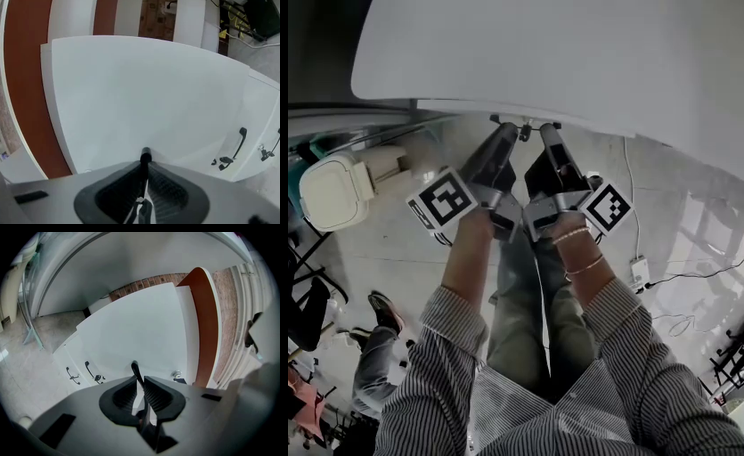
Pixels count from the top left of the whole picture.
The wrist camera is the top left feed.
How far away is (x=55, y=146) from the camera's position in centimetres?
17.9

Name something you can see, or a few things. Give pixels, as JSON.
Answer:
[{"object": "black bag", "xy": [266, 12]}, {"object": "handle", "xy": [144, 156]}]

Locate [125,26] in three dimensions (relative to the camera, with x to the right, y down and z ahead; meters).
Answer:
(-0.074, -0.423, 0.444)

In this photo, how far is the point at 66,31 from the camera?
0.360 ft

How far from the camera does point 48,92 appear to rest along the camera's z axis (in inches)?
5.62

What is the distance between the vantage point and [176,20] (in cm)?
41.0

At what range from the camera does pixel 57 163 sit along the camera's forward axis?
180mm

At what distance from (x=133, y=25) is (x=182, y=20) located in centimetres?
24.6

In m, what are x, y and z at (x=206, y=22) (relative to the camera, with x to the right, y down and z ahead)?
(0.424, -0.583, 0.497)

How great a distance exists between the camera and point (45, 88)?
141 mm

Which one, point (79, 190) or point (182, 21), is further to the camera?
point (182, 21)

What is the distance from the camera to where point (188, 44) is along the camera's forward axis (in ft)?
1.488

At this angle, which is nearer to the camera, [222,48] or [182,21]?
[182,21]

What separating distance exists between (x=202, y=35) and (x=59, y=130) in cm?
84.0

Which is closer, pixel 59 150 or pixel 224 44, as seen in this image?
pixel 59 150

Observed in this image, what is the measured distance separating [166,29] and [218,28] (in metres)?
0.367

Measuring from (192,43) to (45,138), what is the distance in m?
0.655

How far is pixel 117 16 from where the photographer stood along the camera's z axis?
1.406ft
